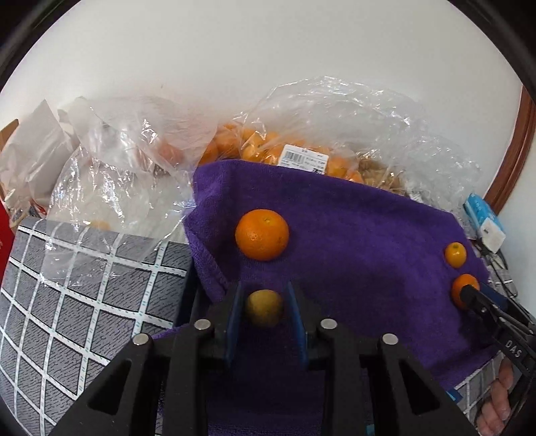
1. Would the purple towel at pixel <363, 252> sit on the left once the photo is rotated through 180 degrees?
yes
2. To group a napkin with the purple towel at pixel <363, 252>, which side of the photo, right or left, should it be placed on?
right
